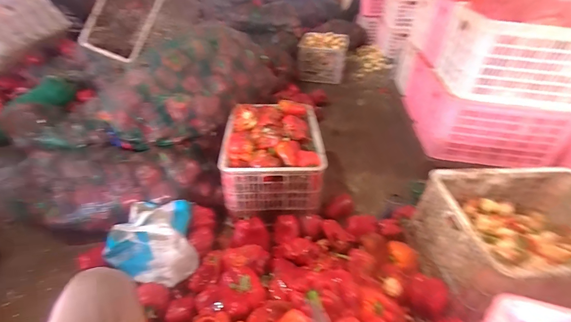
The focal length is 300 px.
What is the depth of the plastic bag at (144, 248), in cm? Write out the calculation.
Opposite edges: (102, 254), (198, 254)
True span ≈ 29.8 cm
Span in pixels = 198 - 102 = 96 px
Depth = focal length * true span / span in pixels = 300 * 29.8 / 96 = 93.1 cm
